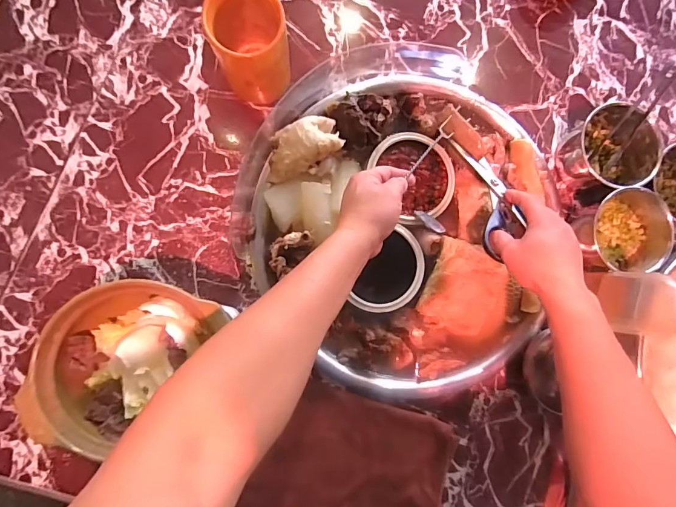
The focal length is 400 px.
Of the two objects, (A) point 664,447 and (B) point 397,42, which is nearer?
(A) point 664,447

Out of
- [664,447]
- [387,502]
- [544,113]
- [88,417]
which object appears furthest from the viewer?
[544,113]

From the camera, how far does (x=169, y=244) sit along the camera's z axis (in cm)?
54.1

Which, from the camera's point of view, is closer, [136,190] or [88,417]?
[88,417]

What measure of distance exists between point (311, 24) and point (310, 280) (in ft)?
1.292

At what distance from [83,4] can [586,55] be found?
0.718 meters

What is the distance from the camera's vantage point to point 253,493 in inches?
20.12

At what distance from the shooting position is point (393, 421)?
53.4 centimetres

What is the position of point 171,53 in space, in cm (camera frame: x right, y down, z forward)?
(-21.7, -26.5, 55.7)

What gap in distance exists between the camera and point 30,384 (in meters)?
0.424

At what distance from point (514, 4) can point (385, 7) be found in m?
0.203

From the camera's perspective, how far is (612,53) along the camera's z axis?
59.6 centimetres

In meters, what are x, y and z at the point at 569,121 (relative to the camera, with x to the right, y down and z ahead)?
(0.358, -0.204, 0.585)

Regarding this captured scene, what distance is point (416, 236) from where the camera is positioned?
0.552 metres

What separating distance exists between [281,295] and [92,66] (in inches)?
16.65

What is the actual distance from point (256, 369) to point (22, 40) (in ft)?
1.758

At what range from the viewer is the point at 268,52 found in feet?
1.511

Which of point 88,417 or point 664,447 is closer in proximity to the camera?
point 664,447

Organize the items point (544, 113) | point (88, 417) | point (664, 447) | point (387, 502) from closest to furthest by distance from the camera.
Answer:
point (664, 447) → point (88, 417) → point (387, 502) → point (544, 113)

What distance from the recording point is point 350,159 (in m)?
0.557

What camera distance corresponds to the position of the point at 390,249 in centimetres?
56.0

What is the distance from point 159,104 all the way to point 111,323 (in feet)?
0.928

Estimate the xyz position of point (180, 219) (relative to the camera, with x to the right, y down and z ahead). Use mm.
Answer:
(-200, -44, 542)
